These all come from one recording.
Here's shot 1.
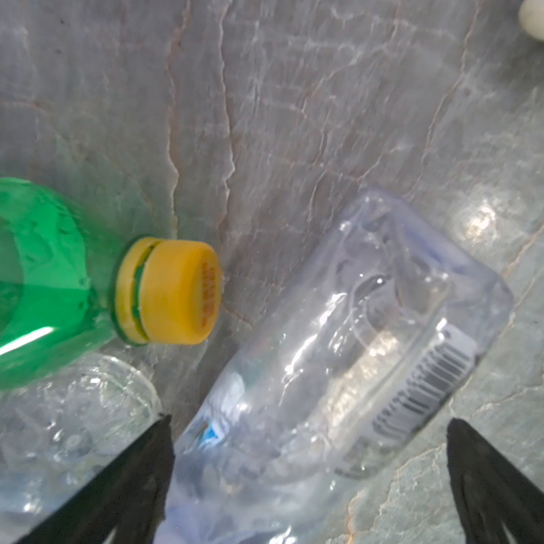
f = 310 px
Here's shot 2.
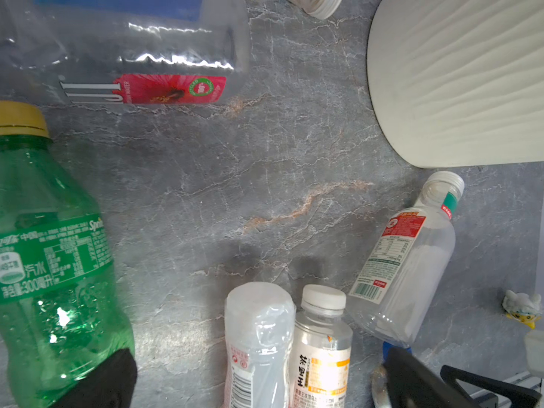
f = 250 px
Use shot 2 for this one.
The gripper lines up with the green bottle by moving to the left.
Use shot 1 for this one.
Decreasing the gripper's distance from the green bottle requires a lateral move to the left.
